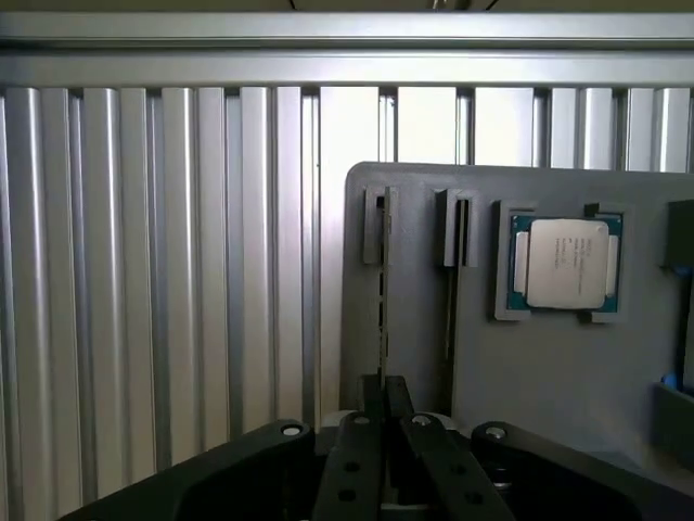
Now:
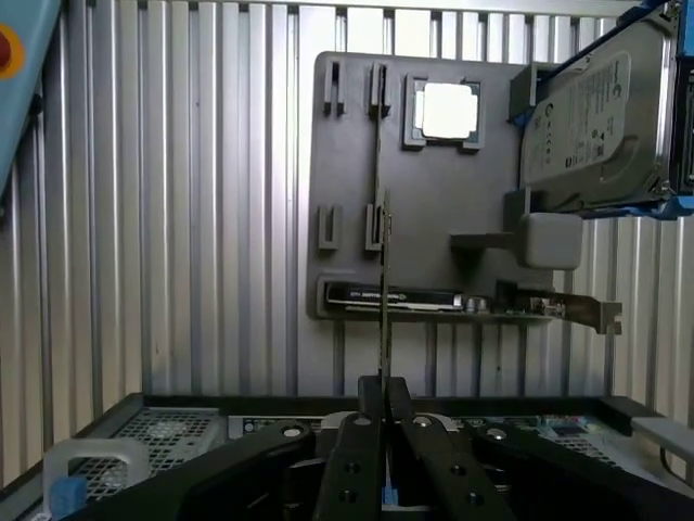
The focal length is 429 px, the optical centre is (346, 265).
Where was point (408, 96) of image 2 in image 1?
[501, 239]
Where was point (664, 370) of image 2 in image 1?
out of view
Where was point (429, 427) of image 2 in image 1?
on the gripper
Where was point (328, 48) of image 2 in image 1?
[367, 148]
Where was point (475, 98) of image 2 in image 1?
[614, 240]
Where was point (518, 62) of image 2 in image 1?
[679, 166]
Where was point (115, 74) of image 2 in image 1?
[37, 202]
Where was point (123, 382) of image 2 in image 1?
out of view
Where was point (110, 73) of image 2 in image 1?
[28, 201]
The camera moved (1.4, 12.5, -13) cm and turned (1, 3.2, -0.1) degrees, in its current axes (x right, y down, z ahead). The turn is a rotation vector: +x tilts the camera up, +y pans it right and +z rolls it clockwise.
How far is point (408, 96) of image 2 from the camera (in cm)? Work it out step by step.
Same point in image 1: (501, 239)
Lens distortion: small
With the camera's turn undone = (501, 239) rotated by (-1, -3.2, 0.1) degrees = (474, 247)
Disparity in y = 247 - 96 = 151 px
Pixels from centre = 247 - 265 = -18 px
Depth = (focal length · move down - pixels from centre · move ahead) / disparity = (429 · 12.5 - (-18) · (-13)) / 151 = (5362.5 - 234) / 151 = 5128.5 / 151 = 34.0 cm
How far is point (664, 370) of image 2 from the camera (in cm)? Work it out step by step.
Same point in image 1: out of view, so can't triangulate
Estimated depth ≈ 37.5 cm
